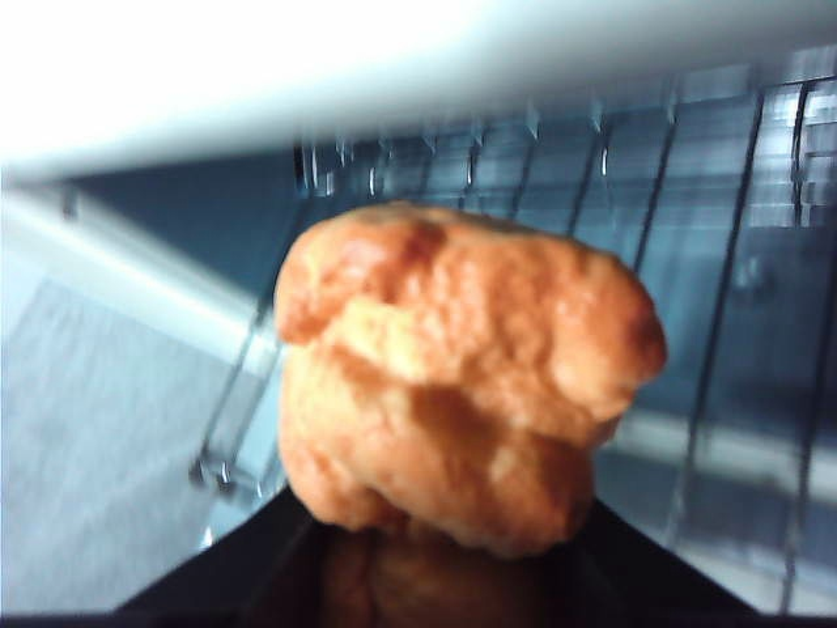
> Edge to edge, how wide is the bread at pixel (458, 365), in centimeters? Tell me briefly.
Roughly 4.6 centimetres.
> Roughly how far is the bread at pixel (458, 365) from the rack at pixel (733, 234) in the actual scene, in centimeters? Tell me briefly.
Just about 17.1 centimetres.
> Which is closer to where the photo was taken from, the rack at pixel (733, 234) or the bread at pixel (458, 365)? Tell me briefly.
That's the bread.
